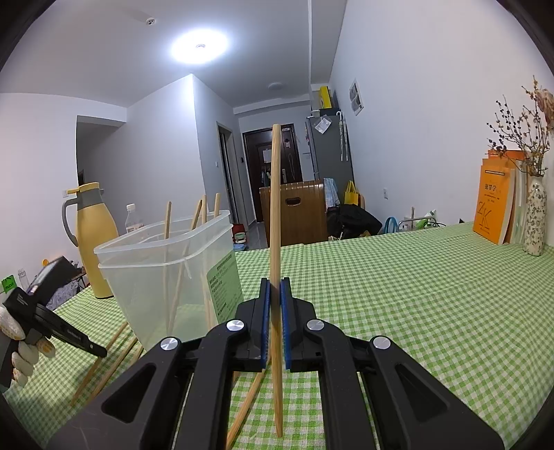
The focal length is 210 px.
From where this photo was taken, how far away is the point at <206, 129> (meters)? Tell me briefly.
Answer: The depth at the point at <206, 129> is 2.83 m.
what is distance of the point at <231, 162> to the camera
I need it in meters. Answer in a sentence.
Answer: The point at <231, 162> appears at a camera distance of 3.96 m.
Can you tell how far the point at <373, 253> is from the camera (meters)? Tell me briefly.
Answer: The point at <373, 253> sits 0.49 m from the camera.
